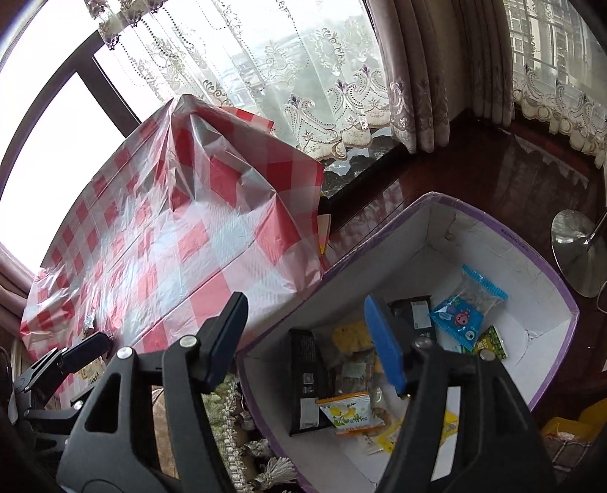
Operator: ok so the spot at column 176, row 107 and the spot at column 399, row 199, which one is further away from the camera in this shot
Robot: the spot at column 399, row 199
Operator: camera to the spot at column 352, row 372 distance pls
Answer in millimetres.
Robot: 246 mm
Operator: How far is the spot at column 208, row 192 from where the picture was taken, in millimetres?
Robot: 316 mm
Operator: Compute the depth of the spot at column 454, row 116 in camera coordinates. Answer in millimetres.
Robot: 1025 mm
